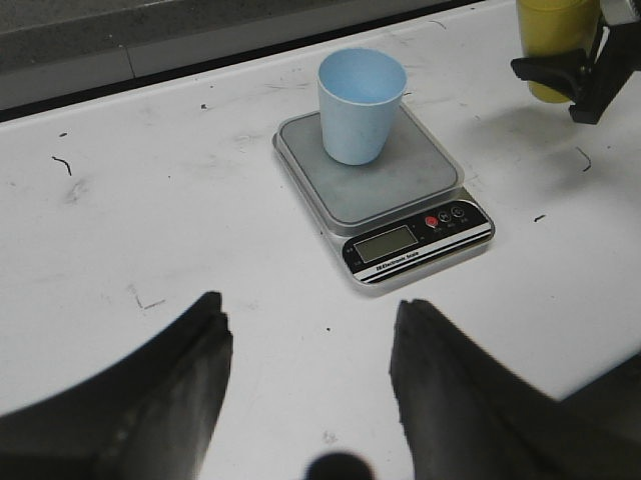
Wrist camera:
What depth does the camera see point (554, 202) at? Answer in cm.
49.3
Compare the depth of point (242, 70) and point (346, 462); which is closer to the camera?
point (346, 462)
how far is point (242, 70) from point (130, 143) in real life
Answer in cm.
16.7
